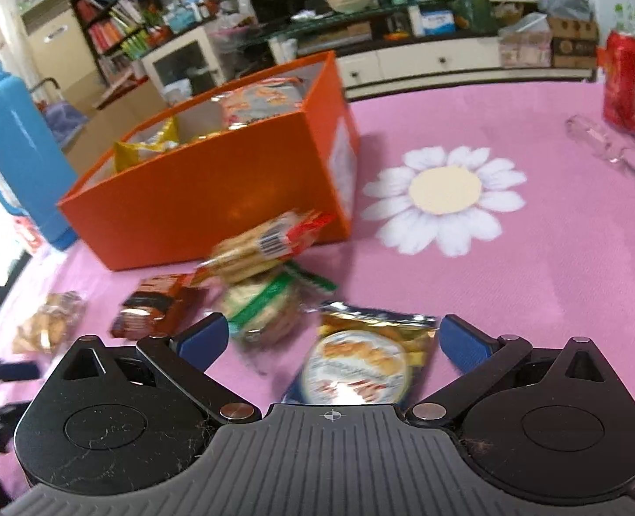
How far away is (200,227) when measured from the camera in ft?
0.80

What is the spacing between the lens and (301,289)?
0.20 meters

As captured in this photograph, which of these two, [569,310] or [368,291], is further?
[368,291]

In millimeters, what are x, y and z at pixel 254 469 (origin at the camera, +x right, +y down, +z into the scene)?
(-11, 34, 44)

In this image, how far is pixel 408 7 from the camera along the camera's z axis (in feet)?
3.51

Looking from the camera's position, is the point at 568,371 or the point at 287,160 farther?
the point at 287,160

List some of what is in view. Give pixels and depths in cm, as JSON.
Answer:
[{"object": "orange box", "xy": [208, 189], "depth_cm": 21.2}, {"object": "dark-blue cookie packet", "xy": [361, 364], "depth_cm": 14.7}]

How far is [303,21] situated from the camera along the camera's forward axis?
4.214 feet

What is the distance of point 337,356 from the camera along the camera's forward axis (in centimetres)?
15.4

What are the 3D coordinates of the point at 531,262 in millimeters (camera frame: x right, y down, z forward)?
(132, 4, 171)

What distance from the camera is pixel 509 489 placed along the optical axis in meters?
0.04

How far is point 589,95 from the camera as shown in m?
0.28

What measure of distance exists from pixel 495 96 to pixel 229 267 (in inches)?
14.61

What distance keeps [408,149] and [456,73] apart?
4.084 feet

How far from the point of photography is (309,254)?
0.784ft

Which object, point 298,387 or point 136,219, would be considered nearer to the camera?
point 298,387

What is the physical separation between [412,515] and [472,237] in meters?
0.20

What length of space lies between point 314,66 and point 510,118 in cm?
21.8
